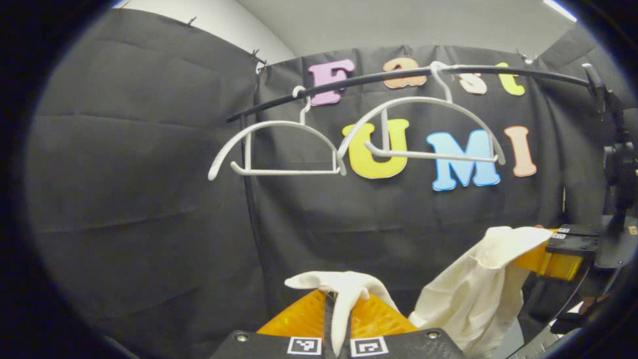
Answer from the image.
Input: Camera-to-spot at (290, 336) range? Report lengths in m. Roughly is fine.
Output: 0.07
Input: Please report the distance between the lens and the spot at (340, 111). Report lengths in m. Roughly is fine.
Output: 1.01
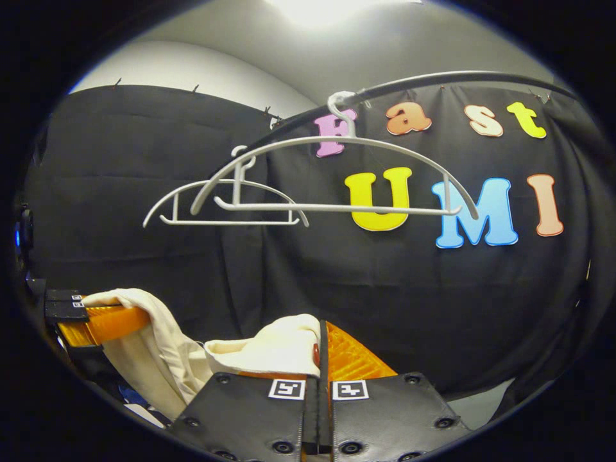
Input: Camera-to-spot at (167, 167) range? Report lengths in m. Roughly is fine.
Output: 0.74
Input: Please report the distance between the lens and the spot at (308, 196). Report lengths in m. Roughly is fine.
Output: 1.11
